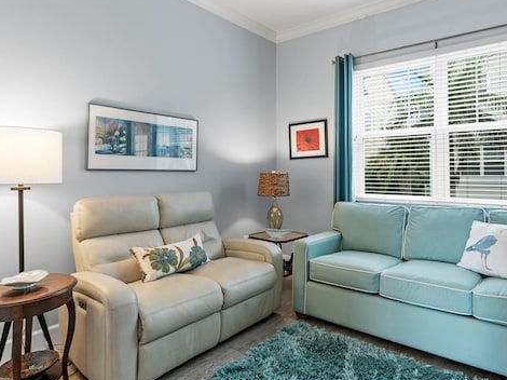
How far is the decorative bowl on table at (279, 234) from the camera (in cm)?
352.3
